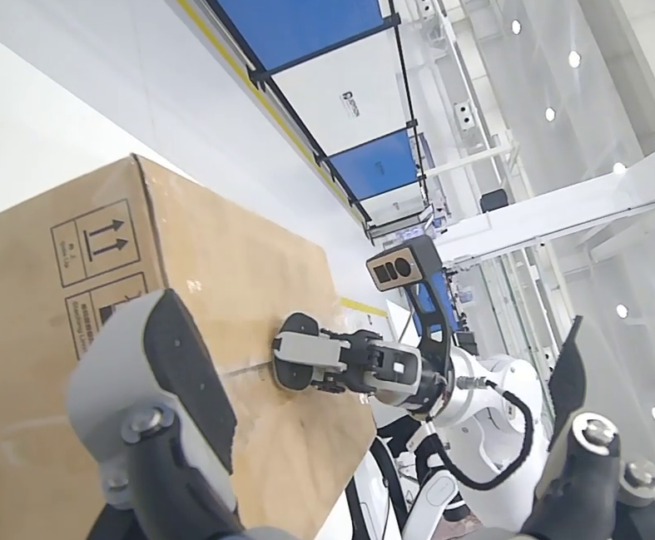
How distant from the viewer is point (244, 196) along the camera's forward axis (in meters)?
2.403

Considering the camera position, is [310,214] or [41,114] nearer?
[41,114]

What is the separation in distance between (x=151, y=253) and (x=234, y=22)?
3027mm

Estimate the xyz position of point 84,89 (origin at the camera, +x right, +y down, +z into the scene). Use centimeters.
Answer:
(-79.0, -58.7, 140.9)

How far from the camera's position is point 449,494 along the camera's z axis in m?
1.763

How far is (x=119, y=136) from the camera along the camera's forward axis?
1.569 feet

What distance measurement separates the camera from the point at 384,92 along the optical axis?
3.662m

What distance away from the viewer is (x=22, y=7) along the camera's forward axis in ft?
4.119

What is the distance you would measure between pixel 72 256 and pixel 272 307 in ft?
0.443

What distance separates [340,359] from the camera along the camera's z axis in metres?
0.297

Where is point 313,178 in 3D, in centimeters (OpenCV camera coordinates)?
(-13.1, -93.2, 418.3)

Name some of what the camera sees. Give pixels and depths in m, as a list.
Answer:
- box [30,329]: 0.222 m

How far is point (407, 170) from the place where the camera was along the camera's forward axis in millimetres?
5186

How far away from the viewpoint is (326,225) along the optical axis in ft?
13.405

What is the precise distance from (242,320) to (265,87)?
11.365 feet

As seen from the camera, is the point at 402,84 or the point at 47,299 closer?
the point at 47,299

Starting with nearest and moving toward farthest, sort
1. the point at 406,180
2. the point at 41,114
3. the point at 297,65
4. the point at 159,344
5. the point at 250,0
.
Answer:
the point at 159,344 < the point at 41,114 < the point at 250,0 < the point at 297,65 < the point at 406,180

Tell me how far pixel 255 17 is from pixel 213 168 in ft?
4.146
